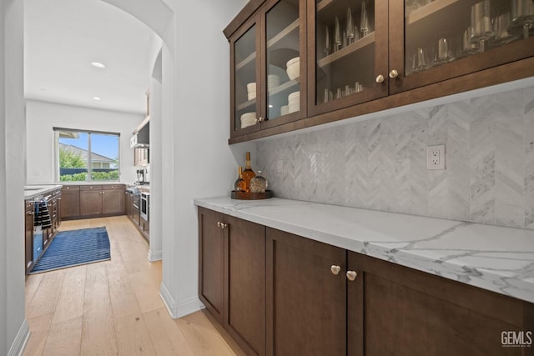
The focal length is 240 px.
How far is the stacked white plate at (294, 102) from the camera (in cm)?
146.3
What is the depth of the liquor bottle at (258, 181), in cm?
195.2
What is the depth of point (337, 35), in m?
1.252
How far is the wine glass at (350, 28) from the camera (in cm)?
119.8
